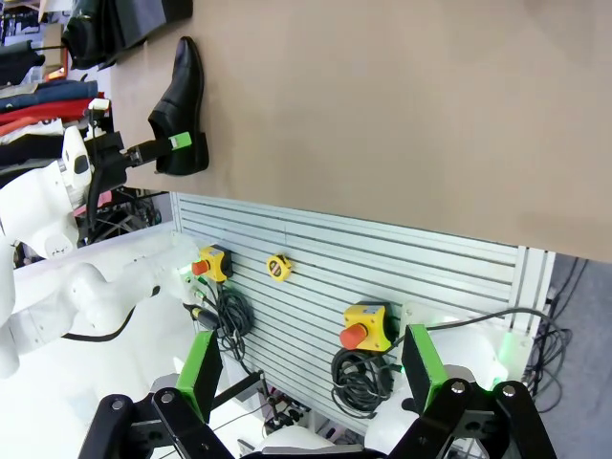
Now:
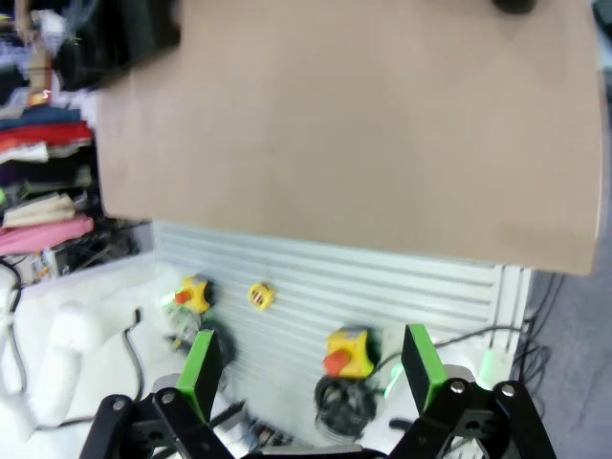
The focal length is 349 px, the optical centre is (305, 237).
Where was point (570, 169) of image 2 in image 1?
[600, 153]
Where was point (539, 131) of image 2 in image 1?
[569, 110]
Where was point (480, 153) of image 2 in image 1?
[507, 130]
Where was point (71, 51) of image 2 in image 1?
[80, 29]
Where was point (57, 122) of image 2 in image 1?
[72, 97]
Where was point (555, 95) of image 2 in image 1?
[586, 73]
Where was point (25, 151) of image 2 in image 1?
[41, 125]
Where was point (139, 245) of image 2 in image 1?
[158, 214]
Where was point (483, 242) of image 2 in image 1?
[507, 223]
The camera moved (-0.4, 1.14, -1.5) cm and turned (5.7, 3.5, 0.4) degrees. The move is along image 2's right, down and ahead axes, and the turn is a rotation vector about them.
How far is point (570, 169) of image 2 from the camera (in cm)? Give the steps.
In image 1: (600, 153)
Lens distortion: too large to triangulate
Estimated depth ≈ 28.1 cm
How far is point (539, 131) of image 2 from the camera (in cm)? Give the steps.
In image 1: (569, 110)
Lens distortion: too large to triangulate
Estimated depth ≈ 29.3 cm
